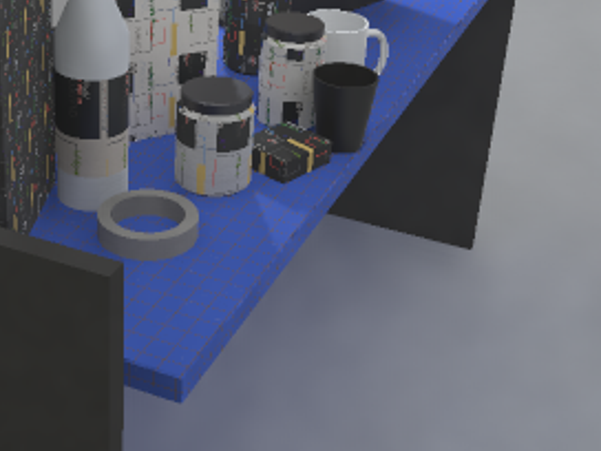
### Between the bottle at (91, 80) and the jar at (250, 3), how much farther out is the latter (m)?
0.36

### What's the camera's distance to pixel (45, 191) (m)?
1.18

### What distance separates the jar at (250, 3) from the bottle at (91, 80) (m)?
0.42

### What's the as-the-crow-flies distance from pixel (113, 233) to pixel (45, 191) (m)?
0.13

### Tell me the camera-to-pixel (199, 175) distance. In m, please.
1.20

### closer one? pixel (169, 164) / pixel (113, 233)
pixel (113, 233)

